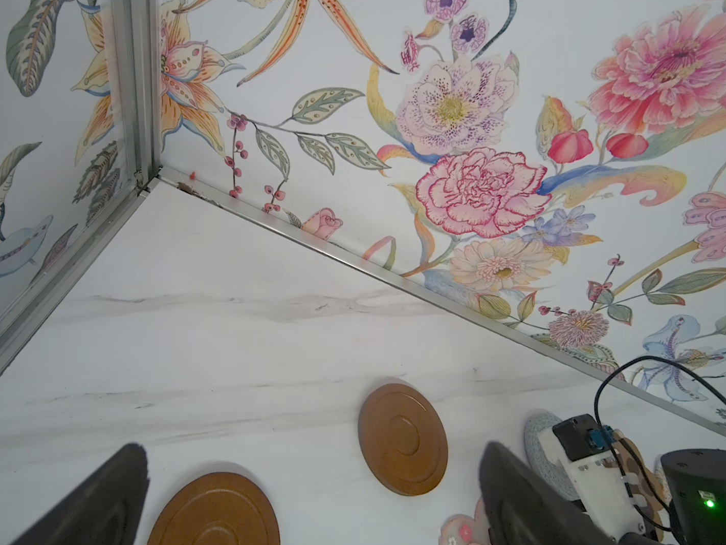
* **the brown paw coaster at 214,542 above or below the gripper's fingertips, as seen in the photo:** below
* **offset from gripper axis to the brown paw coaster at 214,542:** 0.081 m to the left, then 0.232 m down
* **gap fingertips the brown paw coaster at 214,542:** 0.266 m
